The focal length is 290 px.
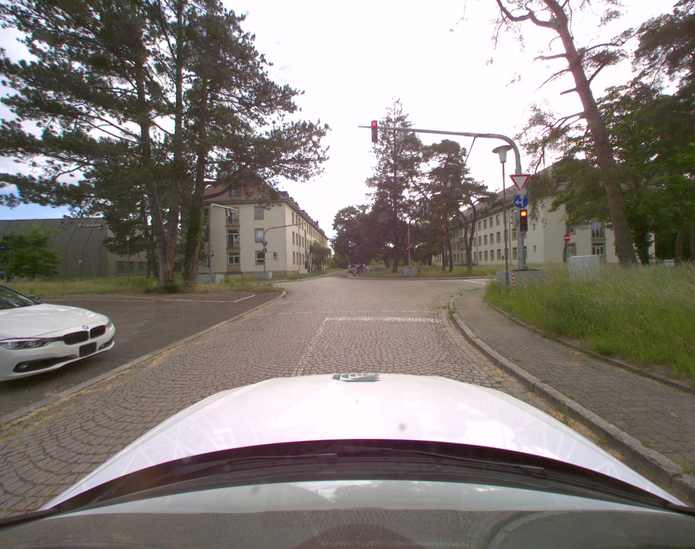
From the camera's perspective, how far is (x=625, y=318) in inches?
180

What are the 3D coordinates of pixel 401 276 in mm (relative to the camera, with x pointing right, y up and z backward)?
(6235, -209, -33294)

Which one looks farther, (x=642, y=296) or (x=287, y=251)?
(x=287, y=251)

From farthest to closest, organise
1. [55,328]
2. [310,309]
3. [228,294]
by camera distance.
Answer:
[228,294]
[310,309]
[55,328]

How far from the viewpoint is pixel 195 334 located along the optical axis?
7137 millimetres

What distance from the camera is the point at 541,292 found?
712 cm

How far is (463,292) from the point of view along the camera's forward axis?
14845mm

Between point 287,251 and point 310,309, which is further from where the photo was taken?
point 287,251

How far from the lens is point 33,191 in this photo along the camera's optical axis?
11.1 metres

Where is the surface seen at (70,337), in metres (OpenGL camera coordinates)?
(-4.22, -0.94, -4.49)

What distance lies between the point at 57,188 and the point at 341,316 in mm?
13176

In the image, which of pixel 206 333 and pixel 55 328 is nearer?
pixel 55 328

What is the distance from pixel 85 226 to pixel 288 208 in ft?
105

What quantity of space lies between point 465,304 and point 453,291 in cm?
655

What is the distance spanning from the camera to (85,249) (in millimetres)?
46109

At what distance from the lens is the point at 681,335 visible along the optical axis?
3.68 m

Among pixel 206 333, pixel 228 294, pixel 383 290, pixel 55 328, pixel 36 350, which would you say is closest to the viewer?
pixel 36 350

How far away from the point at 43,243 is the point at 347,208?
42.2 meters

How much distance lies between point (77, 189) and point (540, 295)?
15.6 meters

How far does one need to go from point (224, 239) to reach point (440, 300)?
40.6 metres

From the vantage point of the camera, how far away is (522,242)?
4990cm

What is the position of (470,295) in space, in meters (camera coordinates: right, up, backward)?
(5.64, -0.95, -13.20)

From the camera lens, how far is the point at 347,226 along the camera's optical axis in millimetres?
54998
